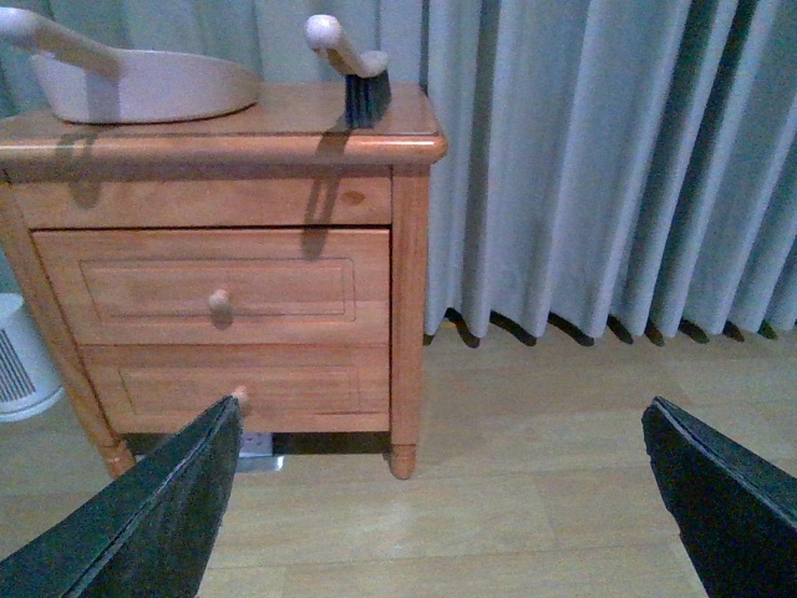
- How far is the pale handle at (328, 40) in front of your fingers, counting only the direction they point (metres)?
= 0.368
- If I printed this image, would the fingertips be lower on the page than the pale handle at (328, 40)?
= yes
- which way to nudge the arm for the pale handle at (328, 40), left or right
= left
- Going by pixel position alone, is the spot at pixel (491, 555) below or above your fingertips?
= below
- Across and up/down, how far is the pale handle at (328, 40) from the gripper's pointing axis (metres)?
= left: 0.065 / up: 0.056
